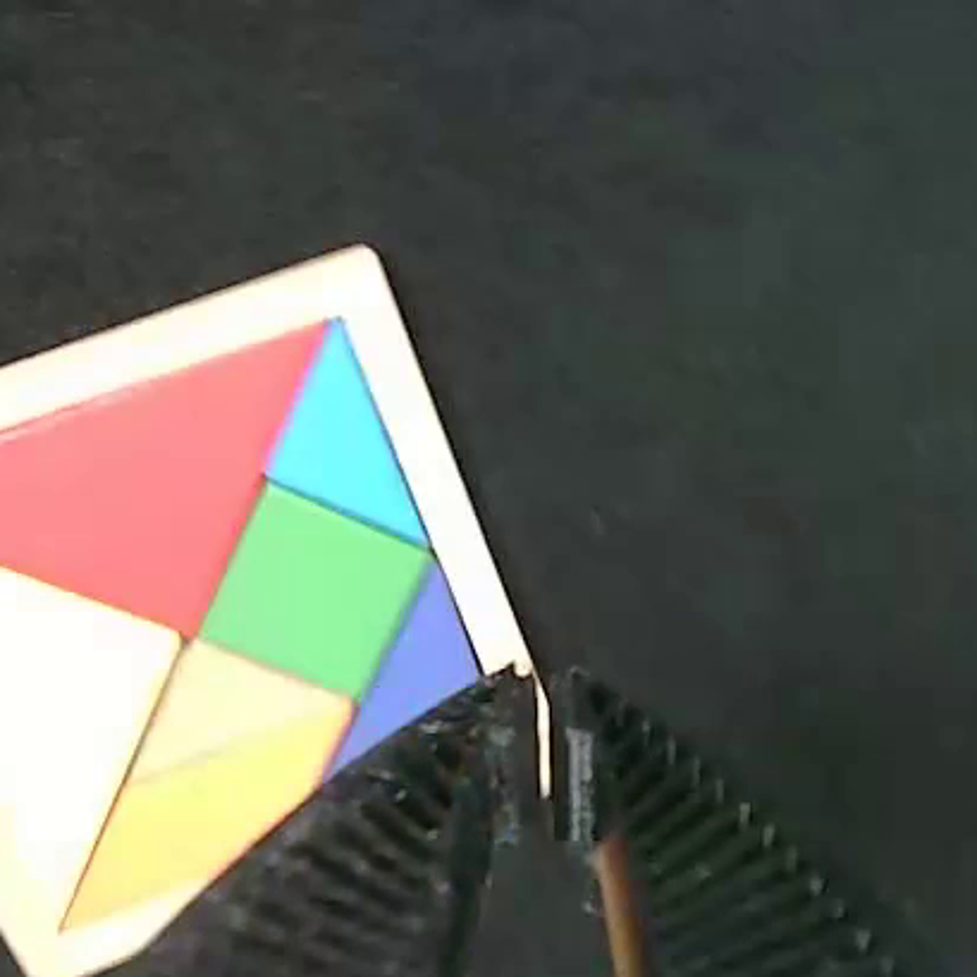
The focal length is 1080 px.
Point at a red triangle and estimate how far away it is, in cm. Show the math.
Pixel: (115, 500)
Edge pixels: (88, 403), (166, 624)
Span in pixels = sqrt((166 - 88)^2 + (624 - 403)^2) = 234 px
Physical span: about 4.5 cm
Depth = focal length * physical span / span in pixels = 1080 * 4.5 / 234 = 20.8 cm
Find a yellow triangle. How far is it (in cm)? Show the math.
Pixel: (223, 698)
Edge pixels: (200, 641), (237, 742)
Span in pixels = sqrt((237 - 200)^2 + (742 - 641)^2) = 108 px
Physical span: about 2.3 cm
Depth = focal length * physical span / span in pixels = 1080 * 2.3 / 108 = 23.0 cm
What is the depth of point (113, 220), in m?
0.202
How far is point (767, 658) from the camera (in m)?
0.253
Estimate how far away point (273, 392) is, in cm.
21.2
